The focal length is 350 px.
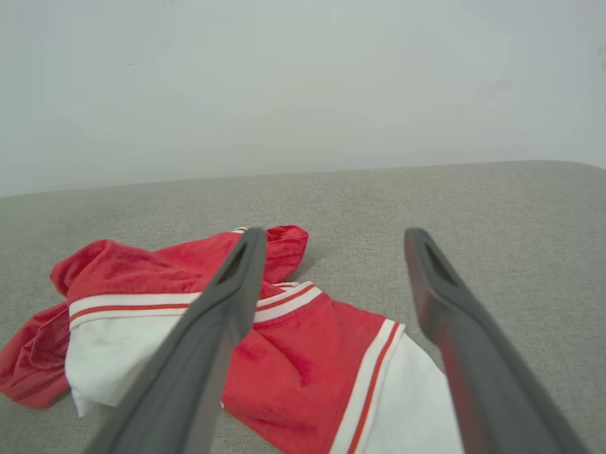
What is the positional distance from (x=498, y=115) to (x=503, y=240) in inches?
14.13

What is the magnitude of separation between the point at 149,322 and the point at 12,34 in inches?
27.82

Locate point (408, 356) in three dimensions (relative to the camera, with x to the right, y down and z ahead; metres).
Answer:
(0.072, 0.089, 0.234)

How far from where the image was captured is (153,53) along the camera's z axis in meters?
0.610

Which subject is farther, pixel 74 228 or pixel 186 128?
pixel 186 128

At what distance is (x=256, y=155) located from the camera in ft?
2.262

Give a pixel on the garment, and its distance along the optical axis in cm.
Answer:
(304, 350), 22.8 cm

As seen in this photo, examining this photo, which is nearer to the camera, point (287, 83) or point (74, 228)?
point (74, 228)

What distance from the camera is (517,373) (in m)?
0.063

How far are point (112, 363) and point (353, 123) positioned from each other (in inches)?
20.96

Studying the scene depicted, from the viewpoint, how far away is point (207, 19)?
0.566 meters

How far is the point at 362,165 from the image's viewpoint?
669mm

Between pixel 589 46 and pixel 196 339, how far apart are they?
2.345 feet

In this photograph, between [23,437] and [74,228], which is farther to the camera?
[74,228]

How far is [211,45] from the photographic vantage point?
587mm

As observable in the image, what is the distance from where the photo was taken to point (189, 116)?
2.187ft

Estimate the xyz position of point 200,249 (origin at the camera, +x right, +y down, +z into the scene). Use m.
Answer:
(-0.088, 0.019, 0.307)

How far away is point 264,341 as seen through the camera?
23.5 centimetres
